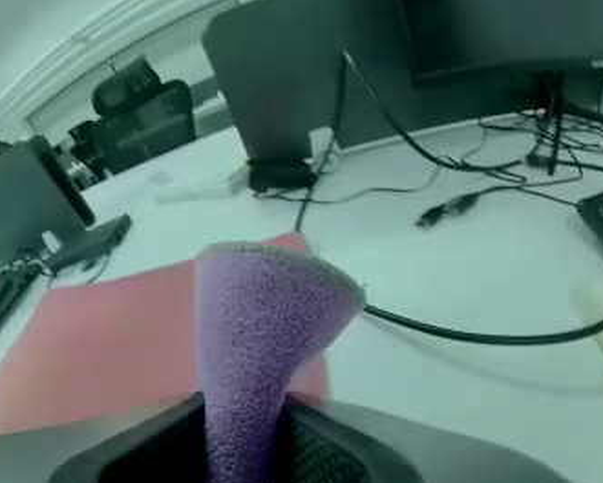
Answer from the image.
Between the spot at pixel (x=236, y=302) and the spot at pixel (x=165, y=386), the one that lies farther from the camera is the spot at pixel (x=165, y=386).
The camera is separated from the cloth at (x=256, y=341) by 8.4 centimetres.
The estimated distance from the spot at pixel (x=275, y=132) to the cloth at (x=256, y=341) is 37.5 centimetres.
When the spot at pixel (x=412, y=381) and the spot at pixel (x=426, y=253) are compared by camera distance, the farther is the spot at pixel (x=426, y=253).
